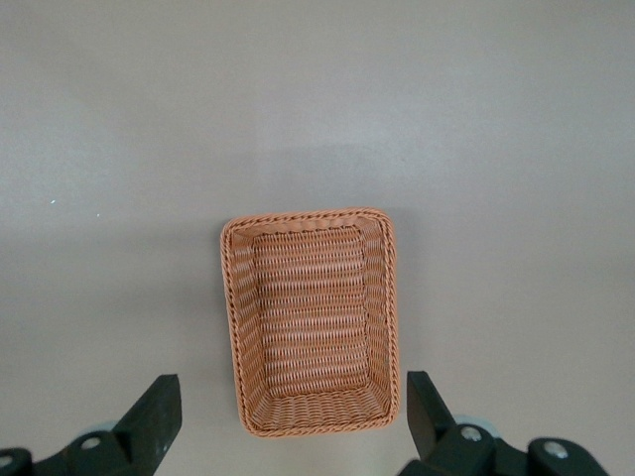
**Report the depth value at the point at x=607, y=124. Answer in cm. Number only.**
58

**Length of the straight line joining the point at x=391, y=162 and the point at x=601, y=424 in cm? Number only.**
58

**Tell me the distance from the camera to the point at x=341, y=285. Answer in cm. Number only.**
61

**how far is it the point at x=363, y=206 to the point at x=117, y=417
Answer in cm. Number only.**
53

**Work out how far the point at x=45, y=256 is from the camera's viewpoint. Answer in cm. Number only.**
60

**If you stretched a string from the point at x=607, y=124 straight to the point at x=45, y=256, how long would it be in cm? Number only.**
89

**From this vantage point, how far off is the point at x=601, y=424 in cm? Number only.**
66

